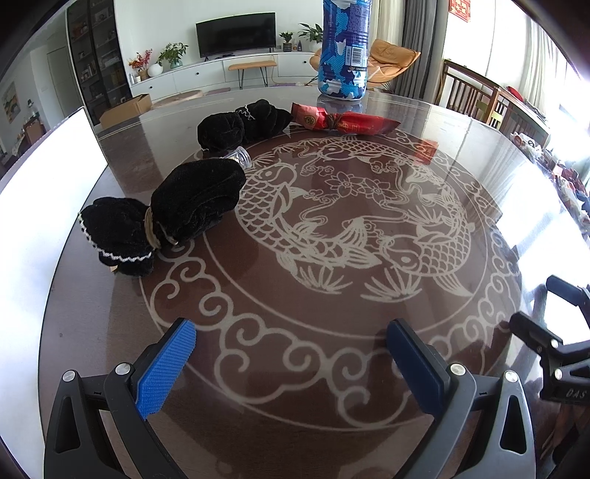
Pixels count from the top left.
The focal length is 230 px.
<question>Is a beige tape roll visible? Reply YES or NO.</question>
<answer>NO.</answer>
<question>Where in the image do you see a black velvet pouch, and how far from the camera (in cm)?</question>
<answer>(166, 221), 10.7 cm</answer>
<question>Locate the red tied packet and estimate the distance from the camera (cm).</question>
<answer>(341, 119), 22.2 cm</answer>
